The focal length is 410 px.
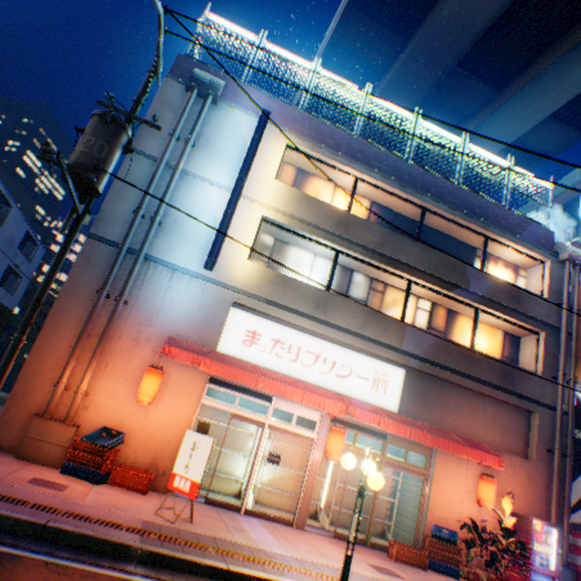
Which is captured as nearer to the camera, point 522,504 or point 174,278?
point 174,278

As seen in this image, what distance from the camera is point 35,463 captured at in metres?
9.06

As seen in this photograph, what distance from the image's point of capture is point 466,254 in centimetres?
1681

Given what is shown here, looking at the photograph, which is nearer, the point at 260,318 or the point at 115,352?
the point at 115,352

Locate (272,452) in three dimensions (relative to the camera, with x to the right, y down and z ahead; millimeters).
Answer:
(-612, 5229, 13159)

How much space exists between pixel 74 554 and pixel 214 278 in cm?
775

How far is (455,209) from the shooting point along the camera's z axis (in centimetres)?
1578

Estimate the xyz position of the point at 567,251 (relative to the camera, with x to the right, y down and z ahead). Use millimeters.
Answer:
(10633, -1472, 16458)

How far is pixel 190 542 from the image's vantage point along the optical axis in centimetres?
683

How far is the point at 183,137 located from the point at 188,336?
6.33 m

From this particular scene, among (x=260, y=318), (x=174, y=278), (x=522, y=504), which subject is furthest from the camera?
(x=522, y=504)

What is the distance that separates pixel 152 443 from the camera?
34.1ft

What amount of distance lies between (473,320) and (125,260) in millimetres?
11829

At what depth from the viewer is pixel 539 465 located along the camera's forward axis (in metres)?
14.1

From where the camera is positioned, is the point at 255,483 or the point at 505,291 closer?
the point at 255,483

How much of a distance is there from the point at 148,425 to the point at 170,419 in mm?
566

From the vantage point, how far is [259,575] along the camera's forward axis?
635 centimetres

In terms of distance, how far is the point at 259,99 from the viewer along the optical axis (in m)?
14.2

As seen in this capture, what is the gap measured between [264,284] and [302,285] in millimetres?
1210

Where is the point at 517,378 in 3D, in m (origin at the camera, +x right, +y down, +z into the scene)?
(7.85, 3.07, 14.70)

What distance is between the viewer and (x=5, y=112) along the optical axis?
236 ft

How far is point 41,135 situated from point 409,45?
73708mm

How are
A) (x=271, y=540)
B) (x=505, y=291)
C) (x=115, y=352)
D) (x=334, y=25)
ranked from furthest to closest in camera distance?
(x=334, y=25) → (x=505, y=291) → (x=115, y=352) → (x=271, y=540)
